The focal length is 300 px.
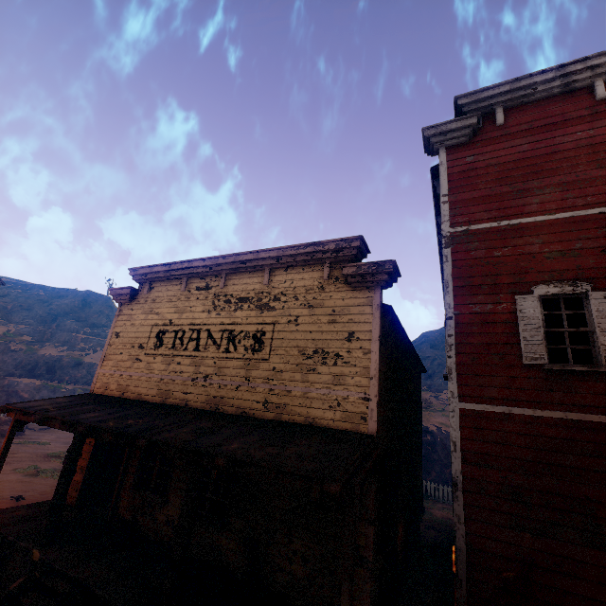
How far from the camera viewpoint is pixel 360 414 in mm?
6605

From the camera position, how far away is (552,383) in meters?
5.48

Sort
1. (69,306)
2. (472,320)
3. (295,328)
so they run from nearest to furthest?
1. (472,320)
2. (295,328)
3. (69,306)

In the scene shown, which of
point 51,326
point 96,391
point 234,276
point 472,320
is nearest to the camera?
point 472,320

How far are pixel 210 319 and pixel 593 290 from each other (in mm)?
9193

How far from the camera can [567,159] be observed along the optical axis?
6699 millimetres

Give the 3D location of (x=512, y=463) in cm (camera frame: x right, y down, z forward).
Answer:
(370, 283, 534)

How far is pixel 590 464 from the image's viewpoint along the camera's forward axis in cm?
492

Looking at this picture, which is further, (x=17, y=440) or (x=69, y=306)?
(x=69, y=306)

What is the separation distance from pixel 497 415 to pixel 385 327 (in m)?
2.87

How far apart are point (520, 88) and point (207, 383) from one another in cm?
1118

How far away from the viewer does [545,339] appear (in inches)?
229

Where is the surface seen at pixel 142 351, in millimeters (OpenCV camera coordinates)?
(-5462, 1660, 10312)

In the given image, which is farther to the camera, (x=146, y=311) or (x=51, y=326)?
(x=51, y=326)

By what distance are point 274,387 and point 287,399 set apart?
1.56 feet

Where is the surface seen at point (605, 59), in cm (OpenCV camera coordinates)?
(677, -546, 678)

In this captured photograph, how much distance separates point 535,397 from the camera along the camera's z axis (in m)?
5.51

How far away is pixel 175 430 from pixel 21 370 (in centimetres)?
4186

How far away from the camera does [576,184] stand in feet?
21.2

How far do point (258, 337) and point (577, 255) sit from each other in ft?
24.1

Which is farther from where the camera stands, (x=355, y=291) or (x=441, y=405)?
(x=441, y=405)

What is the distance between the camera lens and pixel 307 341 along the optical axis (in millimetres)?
7773

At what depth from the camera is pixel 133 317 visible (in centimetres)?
1117
